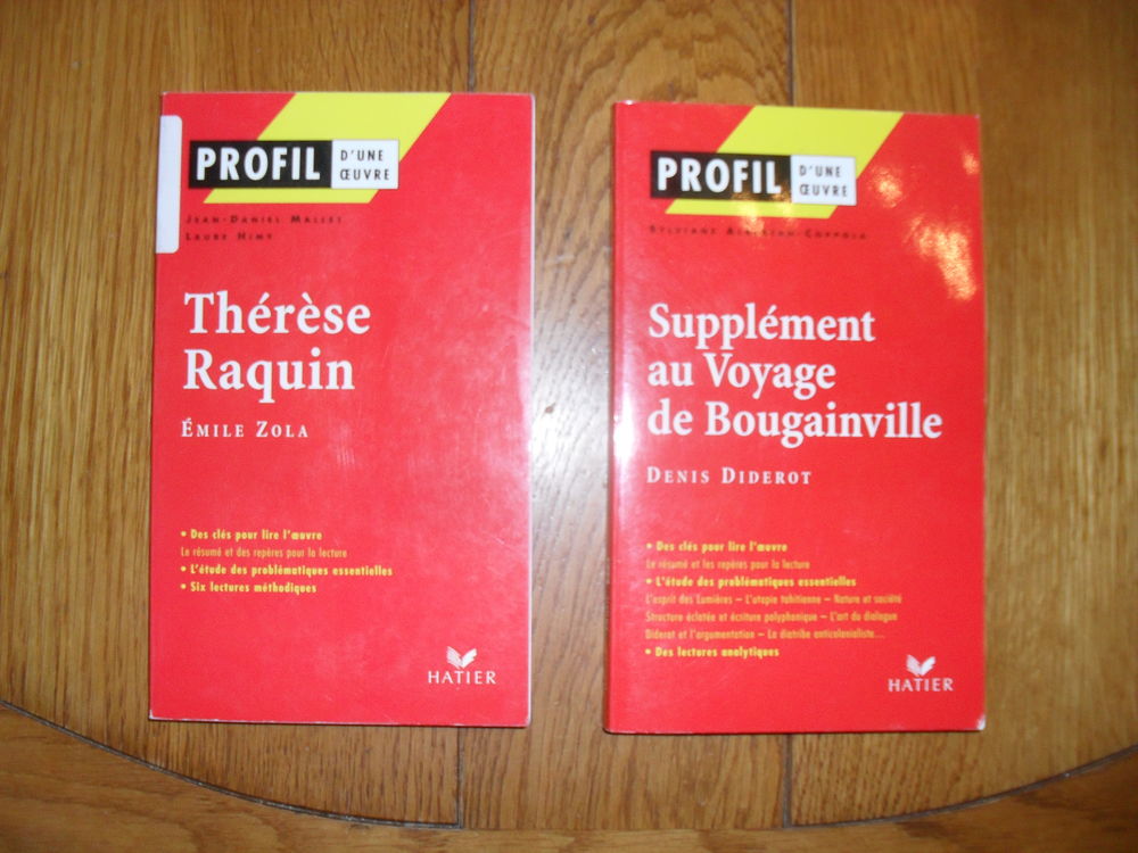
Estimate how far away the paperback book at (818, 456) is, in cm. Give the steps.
Opposite edges: (794, 107), (794, 733)
Actual span ≈ 18.2 cm
Span in pixels = 733 - 107 = 626 px
Focal length ≈ 1150 px
Distance = focal length × actual span / span in pixels = 1150 × 18.2 / 626 = 33.4 cm
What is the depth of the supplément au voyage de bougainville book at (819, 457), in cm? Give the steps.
Opposite edges: (803, 108), (791, 731)
Actual span ≈ 18.2 cm
Span in pixels = √((803 - 791)² + (731 - 108)²) = 623 px
Distance = focal length × actual span / span in pixels = 1150 × 18.2 / 623 = 33.6 cm
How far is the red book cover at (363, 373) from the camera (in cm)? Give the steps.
Opposite edges: (344, 92), (340, 723)
Actual span ≈ 18.2 cm
Span in pixels = √((344 - 340)² + (723 - 92)²) = 631 px
Distance = focal length × actual span / span in pixels = 1150 × 18.2 / 631 = 33.2 cm
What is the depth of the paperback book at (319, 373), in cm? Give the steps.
Opposite edges: (343, 93), (339, 724)
Actual span ≈ 18.2 cm
Span in pixels = √((343 - 339)² + (724 - 93)²) = 631 px
Distance = focal length × actual span / span in pixels = 1150 × 18.2 / 631 = 33.2 cm
